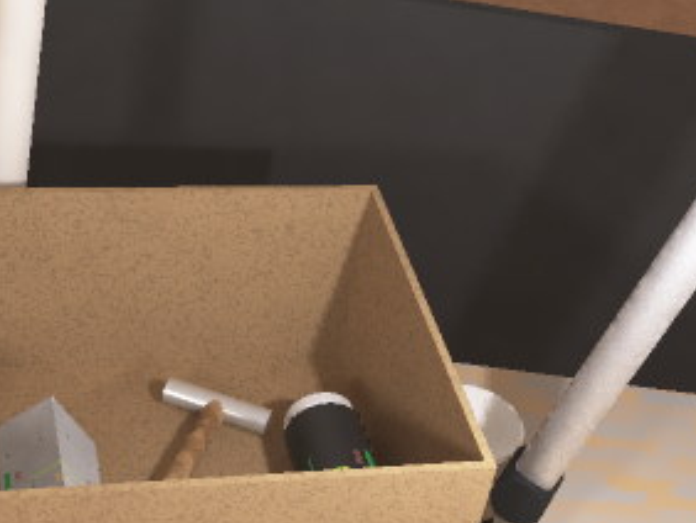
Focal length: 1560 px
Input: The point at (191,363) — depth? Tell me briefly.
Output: Close to 1.6 m.
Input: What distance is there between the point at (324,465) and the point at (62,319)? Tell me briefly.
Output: ~0.3 m
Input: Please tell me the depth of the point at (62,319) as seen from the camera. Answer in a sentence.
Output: It's roughly 1.6 m from the lens.
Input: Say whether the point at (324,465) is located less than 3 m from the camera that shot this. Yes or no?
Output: Yes.
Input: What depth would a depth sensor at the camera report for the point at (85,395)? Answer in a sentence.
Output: I'd estimate 1.6 m.
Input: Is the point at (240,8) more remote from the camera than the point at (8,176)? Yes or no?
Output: Yes.
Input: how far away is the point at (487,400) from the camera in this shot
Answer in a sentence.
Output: The depth is 1.6 m.
